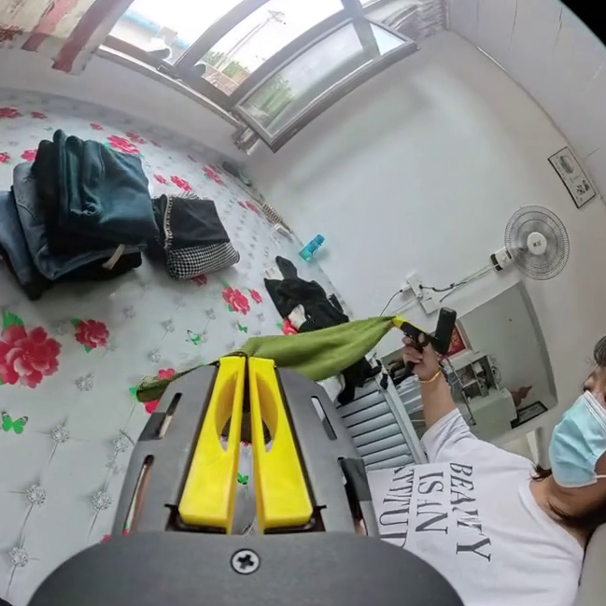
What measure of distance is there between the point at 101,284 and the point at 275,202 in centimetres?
181.6

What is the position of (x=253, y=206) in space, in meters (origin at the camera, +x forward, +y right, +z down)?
(1.886, -0.337, -0.716)

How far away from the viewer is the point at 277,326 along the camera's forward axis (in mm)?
1156

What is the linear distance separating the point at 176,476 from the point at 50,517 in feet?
1.564

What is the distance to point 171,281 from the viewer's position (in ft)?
2.541

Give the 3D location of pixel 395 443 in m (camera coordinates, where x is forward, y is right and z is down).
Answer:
(1.918, 0.807, 1.092)

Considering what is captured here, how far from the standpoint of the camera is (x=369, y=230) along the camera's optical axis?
6.437 feet

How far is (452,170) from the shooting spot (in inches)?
66.61

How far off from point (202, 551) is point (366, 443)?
2.311 metres

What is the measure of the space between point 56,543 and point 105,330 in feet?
1.533

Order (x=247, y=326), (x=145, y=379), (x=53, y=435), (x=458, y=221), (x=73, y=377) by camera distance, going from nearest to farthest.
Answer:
(x=53, y=435)
(x=73, y=377)
(x=145, y=379)
(x=247, y=326)
(x=458, y=221)

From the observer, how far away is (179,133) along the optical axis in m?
1.482

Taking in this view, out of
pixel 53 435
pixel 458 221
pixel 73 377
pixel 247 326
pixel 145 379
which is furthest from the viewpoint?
pixel 458 221

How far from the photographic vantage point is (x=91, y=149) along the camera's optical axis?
404 mm

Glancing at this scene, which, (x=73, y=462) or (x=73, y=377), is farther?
(x=73, y=377)

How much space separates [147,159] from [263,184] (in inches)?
46.74

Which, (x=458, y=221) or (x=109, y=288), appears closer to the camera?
(x=109, y=288)

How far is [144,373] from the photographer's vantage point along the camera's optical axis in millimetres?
519

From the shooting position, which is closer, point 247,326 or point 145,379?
point 145,379

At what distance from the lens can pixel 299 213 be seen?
6.950 ft

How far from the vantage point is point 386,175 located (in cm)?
185.3

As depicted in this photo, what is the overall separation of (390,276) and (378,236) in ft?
0.997

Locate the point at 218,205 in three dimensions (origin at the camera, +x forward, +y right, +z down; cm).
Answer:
(140.2, -45.0, -56.0)
